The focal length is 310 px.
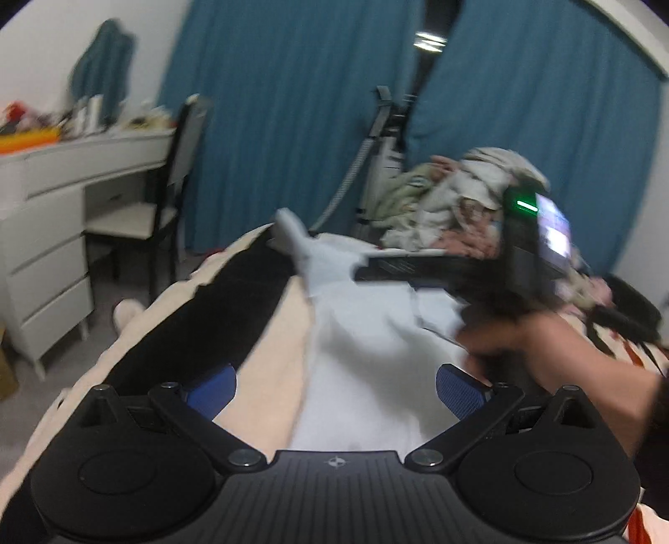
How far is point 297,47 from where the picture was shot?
1.21 m

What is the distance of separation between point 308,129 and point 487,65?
1.03 metres

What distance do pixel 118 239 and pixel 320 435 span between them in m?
1.15

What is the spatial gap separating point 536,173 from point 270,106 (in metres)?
1.34

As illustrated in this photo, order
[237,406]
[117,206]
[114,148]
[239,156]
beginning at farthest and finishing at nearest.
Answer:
1. [239,156]
2. [117,206]
3. [114,148]
4. [237,406]

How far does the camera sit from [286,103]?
4.461ft

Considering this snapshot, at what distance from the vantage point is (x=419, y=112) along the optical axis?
1340mm

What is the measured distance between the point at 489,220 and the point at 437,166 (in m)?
0.33

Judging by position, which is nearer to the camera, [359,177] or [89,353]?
[89,353]

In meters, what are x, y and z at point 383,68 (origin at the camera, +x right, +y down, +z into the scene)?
(0.231, -1.123, 1.254)

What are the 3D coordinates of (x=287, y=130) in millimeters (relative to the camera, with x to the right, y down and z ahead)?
(-258, -830, 1427)

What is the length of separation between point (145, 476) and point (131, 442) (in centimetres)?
1.3

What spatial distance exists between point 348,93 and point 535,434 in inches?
64.24

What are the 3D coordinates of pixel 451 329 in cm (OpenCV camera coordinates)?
(17.1, 5.4, 44.7)

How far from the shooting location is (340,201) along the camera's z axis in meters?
1.48

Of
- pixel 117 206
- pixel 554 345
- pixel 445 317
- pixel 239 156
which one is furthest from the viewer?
pixel 239 156

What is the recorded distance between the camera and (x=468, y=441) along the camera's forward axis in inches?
2.55

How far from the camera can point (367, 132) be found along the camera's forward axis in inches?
55.51

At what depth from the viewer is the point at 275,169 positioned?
1.52 m

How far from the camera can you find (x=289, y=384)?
29.9cm

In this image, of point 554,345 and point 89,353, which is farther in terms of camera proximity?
point 89,353

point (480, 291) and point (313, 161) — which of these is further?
point (313, 161)

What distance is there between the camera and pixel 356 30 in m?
1.16
